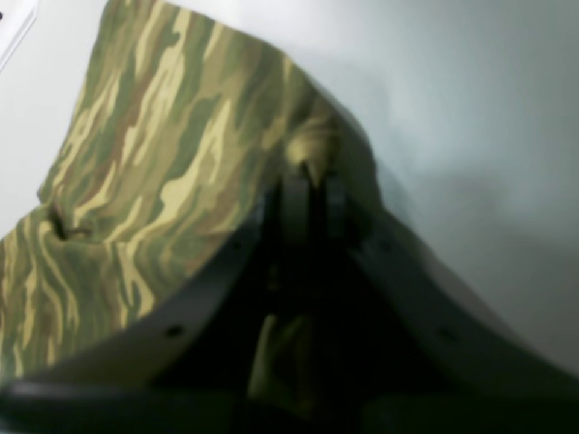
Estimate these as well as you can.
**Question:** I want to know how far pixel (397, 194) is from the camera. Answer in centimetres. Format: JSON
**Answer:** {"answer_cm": 10.7}

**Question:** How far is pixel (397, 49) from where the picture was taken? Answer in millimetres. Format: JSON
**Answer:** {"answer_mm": 113}

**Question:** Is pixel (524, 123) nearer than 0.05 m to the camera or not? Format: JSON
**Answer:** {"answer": false}

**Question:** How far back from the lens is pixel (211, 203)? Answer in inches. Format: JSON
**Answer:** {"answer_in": 5.9}

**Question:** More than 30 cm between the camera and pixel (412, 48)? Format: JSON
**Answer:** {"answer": false}

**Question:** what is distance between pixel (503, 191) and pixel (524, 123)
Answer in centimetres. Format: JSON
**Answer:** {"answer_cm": 2.0}

